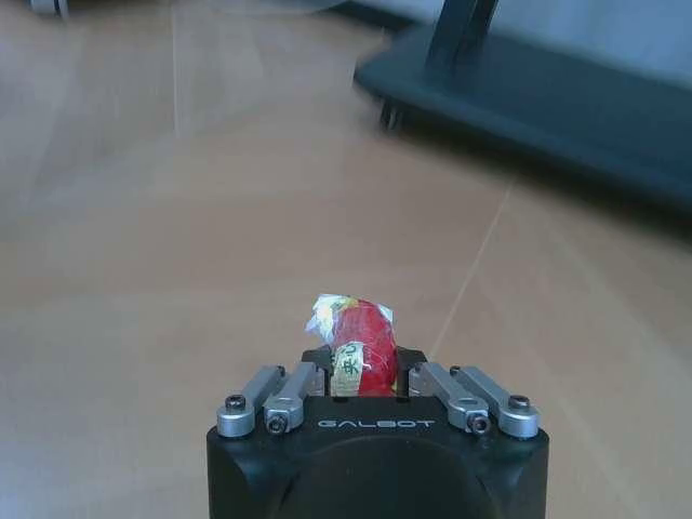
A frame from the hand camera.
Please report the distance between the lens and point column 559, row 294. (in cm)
43.4 centimetres.
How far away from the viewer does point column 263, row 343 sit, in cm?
34.0 centimetres.
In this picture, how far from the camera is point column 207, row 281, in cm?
37.4 centimetres.
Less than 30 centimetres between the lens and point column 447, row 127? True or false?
False.
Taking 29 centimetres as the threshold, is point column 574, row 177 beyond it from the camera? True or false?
True.
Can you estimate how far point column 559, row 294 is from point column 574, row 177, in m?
0.256 metres.
